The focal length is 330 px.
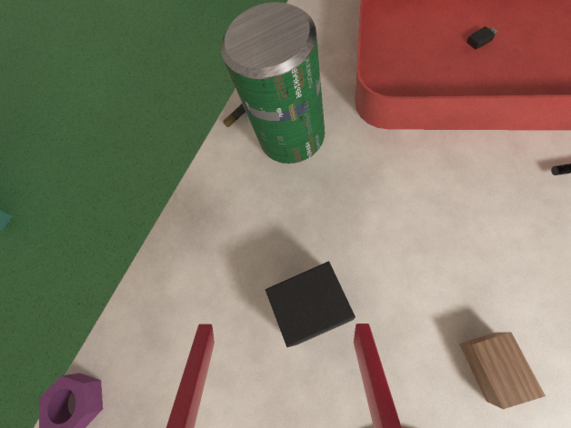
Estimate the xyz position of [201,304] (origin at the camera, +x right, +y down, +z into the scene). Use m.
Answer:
(-0.074, 0.080, 0.285)

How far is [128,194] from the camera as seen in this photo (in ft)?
3.840

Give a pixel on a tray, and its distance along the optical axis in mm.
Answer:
(446,64), 325 mm

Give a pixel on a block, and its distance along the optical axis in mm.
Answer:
(309, 304), 221 mm

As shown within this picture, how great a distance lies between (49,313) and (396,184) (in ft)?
3.970

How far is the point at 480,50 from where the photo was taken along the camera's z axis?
32.5 centimetres

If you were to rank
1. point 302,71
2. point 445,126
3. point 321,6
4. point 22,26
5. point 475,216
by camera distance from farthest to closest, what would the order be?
1. point 22,26
2. point 321,6
3. point 445,126
4. point 475,216
5. point 302,71

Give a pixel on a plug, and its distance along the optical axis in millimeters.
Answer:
(481, 37), 320 millimeters

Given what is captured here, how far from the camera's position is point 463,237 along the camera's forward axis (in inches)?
10.58

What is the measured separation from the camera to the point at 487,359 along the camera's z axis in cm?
21.5

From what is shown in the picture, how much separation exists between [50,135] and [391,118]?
4.915 ft

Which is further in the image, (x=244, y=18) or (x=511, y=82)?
(x=511, y=82)

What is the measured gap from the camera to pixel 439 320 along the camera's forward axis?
0.251 metres

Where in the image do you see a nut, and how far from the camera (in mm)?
(59, 403), 266 mm

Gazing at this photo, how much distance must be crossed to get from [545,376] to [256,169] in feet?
0.918

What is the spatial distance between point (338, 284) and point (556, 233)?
0.186 meters

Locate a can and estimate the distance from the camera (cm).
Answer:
[277, 78], 21.0 cm

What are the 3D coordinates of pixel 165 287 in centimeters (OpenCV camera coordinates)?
(-11.0, 6.7, 29.6)

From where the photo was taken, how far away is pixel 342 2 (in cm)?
38.2

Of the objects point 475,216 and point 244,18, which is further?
point 475,216

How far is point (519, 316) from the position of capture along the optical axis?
243 millimetres

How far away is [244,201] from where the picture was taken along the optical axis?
313 mm
